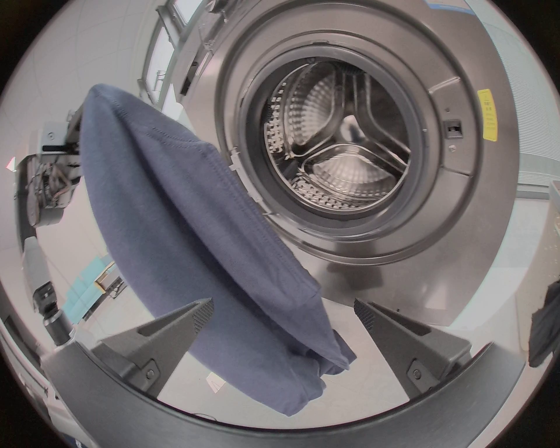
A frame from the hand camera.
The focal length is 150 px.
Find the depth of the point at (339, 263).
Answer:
31.8 centimetres
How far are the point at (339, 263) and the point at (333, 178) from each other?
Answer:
33.5 centimetres
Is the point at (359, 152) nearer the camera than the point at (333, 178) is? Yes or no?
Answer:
yes
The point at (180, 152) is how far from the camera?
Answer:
10.0 centimetres
